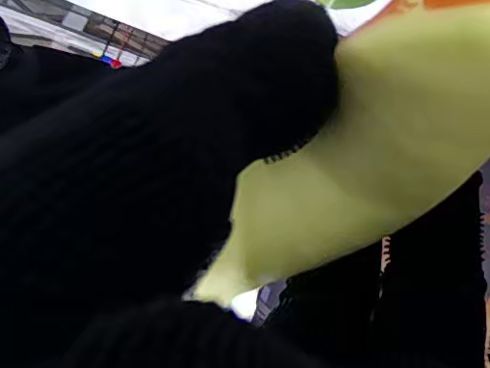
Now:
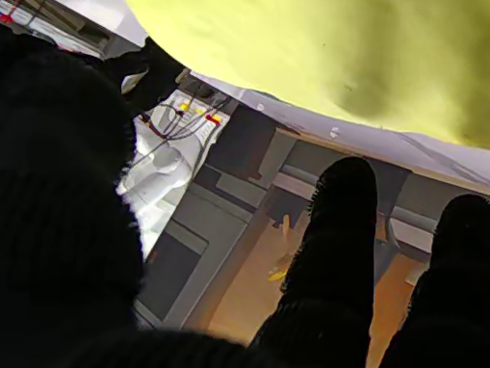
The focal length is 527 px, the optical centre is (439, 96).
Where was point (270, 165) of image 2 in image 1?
hidden
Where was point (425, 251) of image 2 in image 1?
out of view
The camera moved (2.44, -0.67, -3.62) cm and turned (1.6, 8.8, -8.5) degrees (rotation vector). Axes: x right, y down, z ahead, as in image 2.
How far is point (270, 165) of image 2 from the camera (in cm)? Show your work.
Same point in image 1: hidden, so can't triangulate
Depth by eye ≈ 109.5 cm
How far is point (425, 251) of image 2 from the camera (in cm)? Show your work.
Same point in image 1: out of view, so can't triangulate
Depth by eye ≈ 75.0 cm
